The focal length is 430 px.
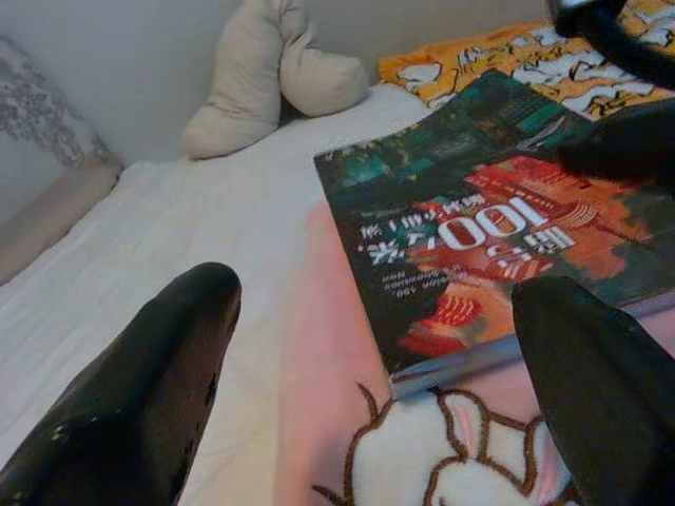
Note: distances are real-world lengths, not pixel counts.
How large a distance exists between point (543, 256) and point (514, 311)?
0.228 feet

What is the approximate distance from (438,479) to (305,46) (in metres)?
1.00

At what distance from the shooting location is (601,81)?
631mm

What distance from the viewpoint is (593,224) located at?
0.17 m

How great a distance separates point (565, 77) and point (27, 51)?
45.09 inches

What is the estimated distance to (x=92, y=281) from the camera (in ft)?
1.97

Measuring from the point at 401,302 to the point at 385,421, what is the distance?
0.05 m

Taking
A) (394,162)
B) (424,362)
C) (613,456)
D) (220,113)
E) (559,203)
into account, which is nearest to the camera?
(613,456)

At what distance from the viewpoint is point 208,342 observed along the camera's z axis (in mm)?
82

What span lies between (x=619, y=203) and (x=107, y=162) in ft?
3.88

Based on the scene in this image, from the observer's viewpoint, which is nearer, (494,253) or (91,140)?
(494,253)

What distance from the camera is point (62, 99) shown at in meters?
1.04

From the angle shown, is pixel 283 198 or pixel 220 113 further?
pixel 220 113

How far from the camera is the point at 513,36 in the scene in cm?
104.6

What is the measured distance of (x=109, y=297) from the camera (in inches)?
21.32

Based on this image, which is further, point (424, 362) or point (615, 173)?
point (615, 173)

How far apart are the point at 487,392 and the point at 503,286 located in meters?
0.04

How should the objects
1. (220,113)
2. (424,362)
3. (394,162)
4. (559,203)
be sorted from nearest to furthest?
1. (424,362)
2. (559,203)
3. (394,162)
4. (220,113)

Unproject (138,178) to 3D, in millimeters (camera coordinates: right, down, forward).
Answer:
(-482, -178, 1017)

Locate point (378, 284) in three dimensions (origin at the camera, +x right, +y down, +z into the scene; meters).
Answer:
(0.014, 0.012, 0.178)

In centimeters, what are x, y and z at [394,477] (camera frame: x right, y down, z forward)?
(1.8, 7.6, 14.9)

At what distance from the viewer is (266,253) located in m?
0.52

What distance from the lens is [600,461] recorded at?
71mm
